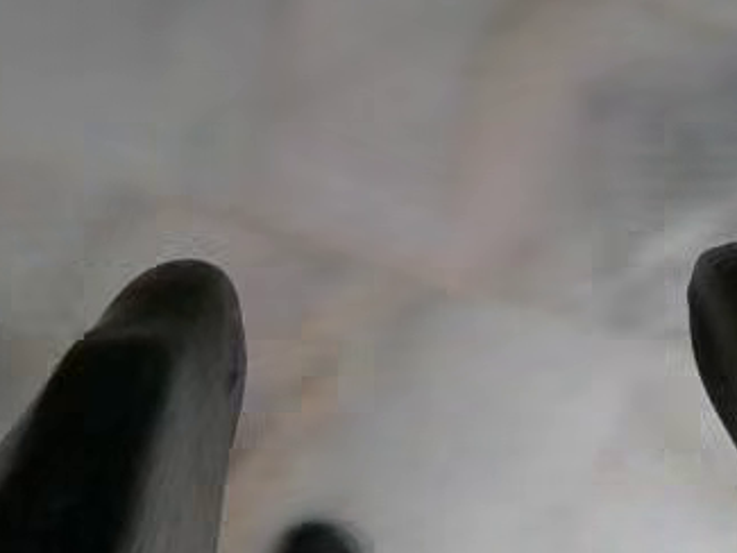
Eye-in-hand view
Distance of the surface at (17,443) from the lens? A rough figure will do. Approx. 7 centimetres
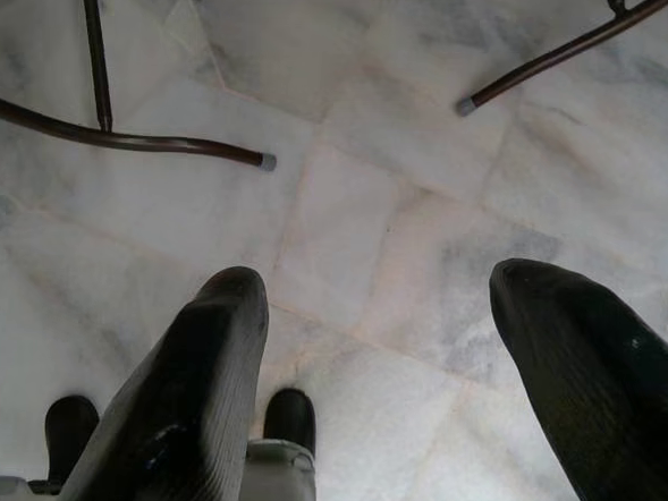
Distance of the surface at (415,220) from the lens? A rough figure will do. Approx. 72 centimetres
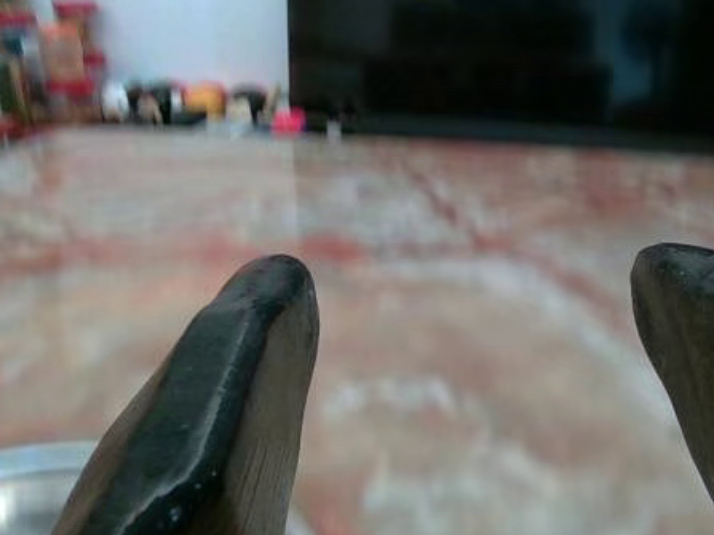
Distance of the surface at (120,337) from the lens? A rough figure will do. Approx. 38 centimetres
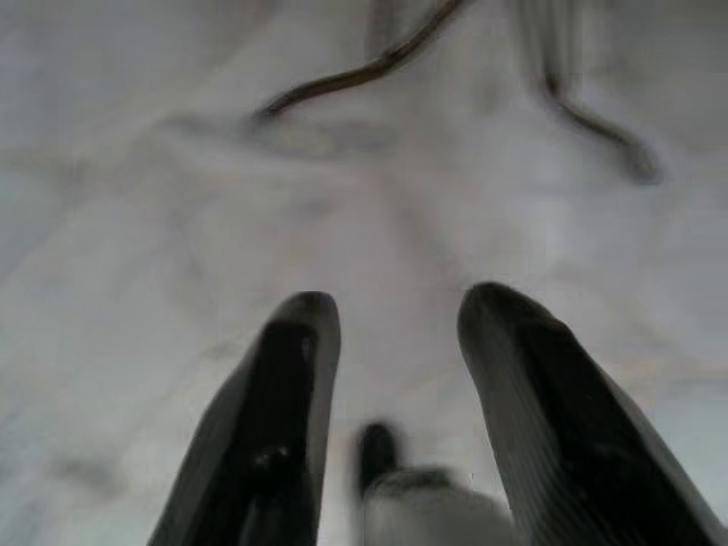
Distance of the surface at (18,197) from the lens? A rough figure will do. Approx. 79 centimetres
